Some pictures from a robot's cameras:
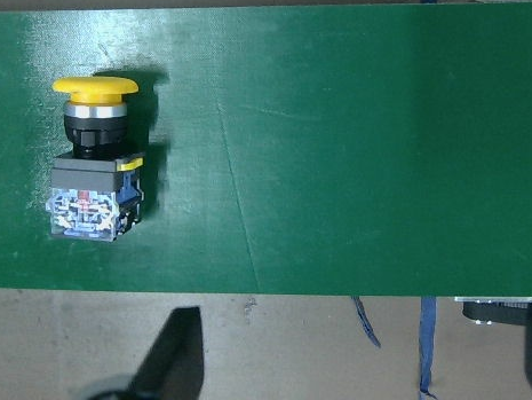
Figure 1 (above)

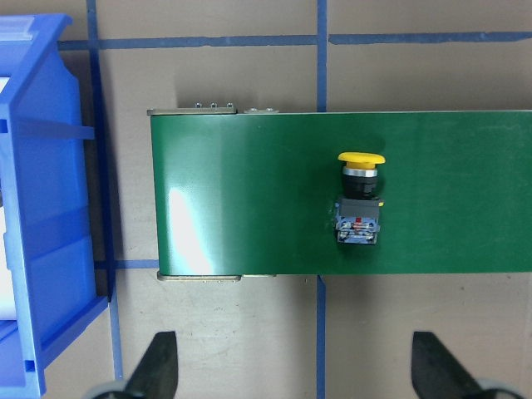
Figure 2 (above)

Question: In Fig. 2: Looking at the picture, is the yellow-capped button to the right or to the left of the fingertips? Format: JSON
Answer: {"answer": "right"}

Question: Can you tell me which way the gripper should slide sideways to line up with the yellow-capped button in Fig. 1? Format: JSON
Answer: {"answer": "left"}

